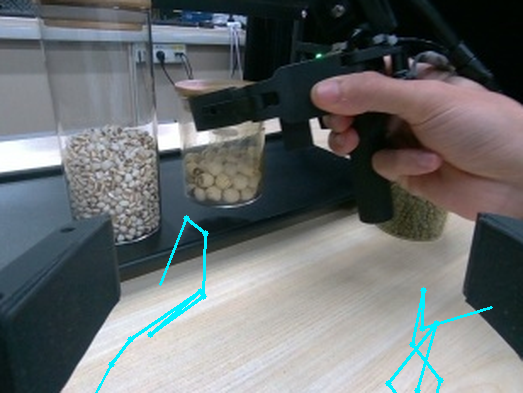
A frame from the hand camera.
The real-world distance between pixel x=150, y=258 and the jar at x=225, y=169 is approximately 9 cm.
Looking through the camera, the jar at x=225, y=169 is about 29 cm away.
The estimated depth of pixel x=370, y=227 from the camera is 32 cm.
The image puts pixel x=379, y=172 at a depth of 25 cm.
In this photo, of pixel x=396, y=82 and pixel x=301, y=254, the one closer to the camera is pixel x=396, y=82.
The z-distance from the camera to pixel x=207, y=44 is 192 cm.
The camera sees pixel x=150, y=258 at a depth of 23 cm.
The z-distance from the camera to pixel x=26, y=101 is 164 cm.
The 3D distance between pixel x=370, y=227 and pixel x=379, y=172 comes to 9 cm.
